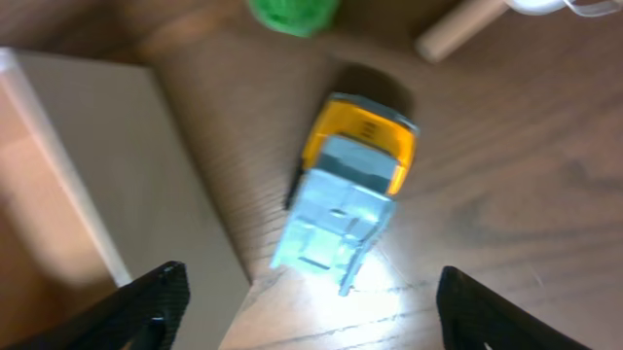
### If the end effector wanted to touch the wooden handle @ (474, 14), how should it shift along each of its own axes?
right: 9.4 cm; up: 8.0 cm; forward: 12.9 cm

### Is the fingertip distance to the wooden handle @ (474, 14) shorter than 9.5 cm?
no

